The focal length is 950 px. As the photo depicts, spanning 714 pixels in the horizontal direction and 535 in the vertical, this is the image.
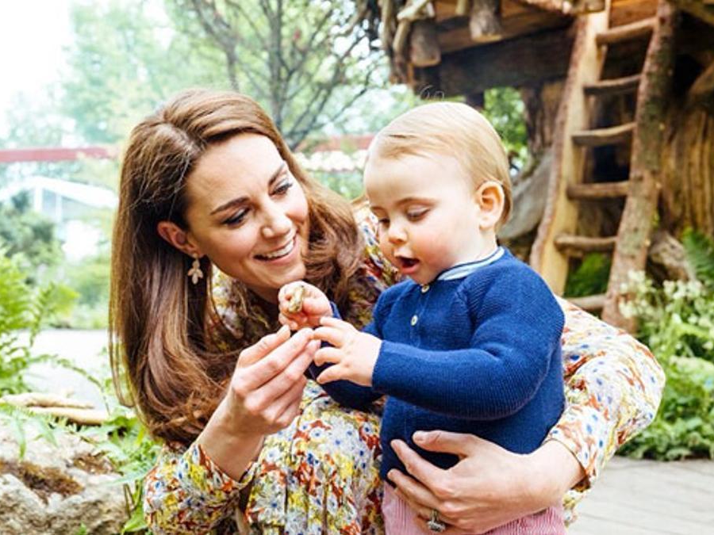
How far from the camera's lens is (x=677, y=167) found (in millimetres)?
5340

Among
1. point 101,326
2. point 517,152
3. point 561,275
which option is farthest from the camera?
point 101,326

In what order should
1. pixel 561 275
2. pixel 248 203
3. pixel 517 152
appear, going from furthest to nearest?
pixel 517 152
pixel 561 275
pixel 248 203

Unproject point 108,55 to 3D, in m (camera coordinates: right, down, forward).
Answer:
(-4.43, -3.78, 16.78)

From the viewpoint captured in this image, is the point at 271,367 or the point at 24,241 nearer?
the point at 271,367

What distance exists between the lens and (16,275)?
4.80 metres

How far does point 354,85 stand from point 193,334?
7.70 metres

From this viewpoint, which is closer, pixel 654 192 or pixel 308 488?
pixel 308 488

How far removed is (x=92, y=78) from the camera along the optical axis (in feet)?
57.5

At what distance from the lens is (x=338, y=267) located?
2021 mm

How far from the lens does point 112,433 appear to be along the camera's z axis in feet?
9.73

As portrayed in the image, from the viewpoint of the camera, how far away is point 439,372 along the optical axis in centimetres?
137

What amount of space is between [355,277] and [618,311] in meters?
3.17

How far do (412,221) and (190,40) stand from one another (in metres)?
10.5

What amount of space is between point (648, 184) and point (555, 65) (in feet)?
3.68

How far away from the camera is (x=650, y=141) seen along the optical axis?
16.5 ft

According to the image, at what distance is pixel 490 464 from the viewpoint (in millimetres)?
1494

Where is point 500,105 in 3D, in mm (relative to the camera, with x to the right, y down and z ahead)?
(1205, -1356, 8012)

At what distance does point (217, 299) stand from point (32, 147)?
1894 cm

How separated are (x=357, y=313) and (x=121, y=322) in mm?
514

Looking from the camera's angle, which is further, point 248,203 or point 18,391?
point 18,391

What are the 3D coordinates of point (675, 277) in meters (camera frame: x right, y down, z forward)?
(1.75, 0.06, 5.28)

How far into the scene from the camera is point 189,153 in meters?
1.89
